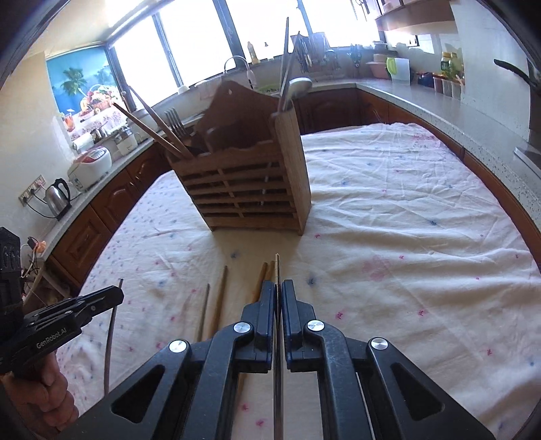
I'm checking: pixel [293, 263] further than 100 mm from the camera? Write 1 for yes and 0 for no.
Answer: 1
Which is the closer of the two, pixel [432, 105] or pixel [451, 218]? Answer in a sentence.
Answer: Of pixel [432, 105] and pixel [451, 218], the shallower in depth is pixel [451, 218].
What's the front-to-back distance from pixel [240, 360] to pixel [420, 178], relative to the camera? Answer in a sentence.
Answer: The additional distance from the camera to pixel [420, 178], beyond pixel [240, 360], is 199 mm.
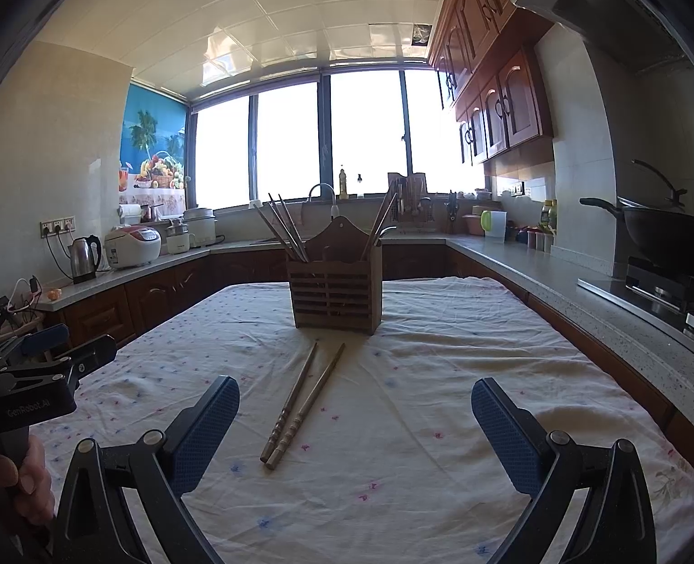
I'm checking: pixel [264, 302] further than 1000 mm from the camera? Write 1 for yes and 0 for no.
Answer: 0
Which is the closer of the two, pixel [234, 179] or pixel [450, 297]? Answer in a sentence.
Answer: Of pixel [234, 179] and pixel [450, 297], the shallower in depth is pixel [450, 297].
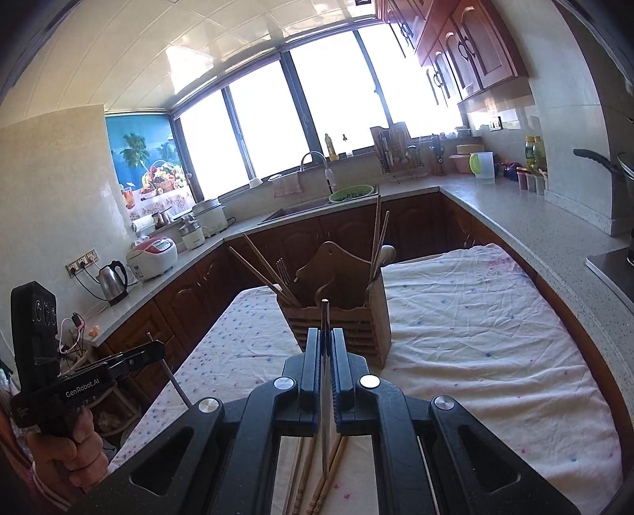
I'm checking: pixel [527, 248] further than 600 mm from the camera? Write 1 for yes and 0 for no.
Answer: 0
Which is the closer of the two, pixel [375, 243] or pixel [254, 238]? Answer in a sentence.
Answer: Of pixel [375, 243] and pixel [254, 238], the shallower in depth is pixel [375, 243].
